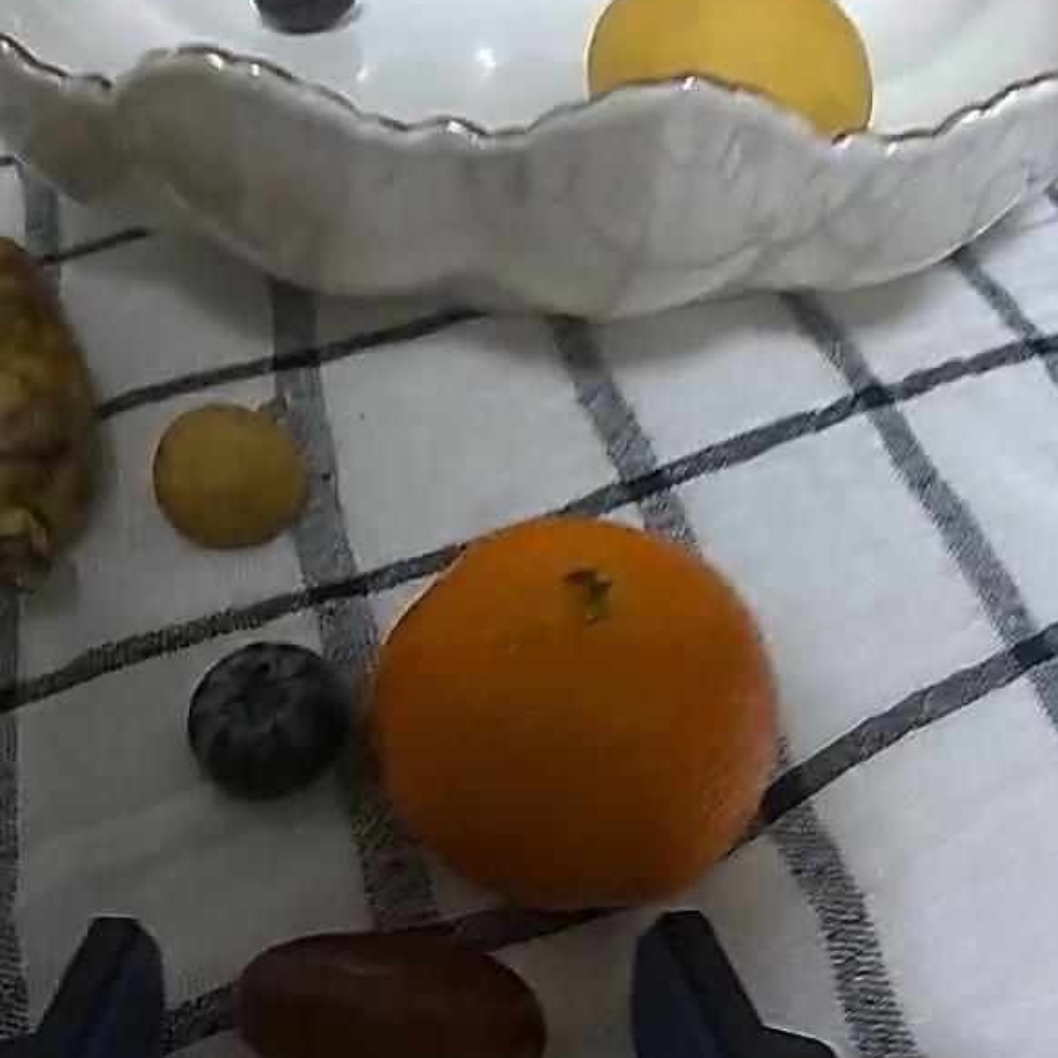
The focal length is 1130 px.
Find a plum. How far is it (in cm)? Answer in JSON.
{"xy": [266, 718], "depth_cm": 14.1}
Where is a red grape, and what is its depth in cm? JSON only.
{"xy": [390, 1015], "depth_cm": 11.4}
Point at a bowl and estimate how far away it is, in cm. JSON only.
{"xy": [563, 213], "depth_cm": 14.8}
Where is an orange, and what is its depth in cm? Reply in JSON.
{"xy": [572, 709], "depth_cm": 11.5}
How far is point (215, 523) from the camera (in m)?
0.168
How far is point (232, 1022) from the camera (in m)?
0.129
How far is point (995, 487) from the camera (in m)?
0.181
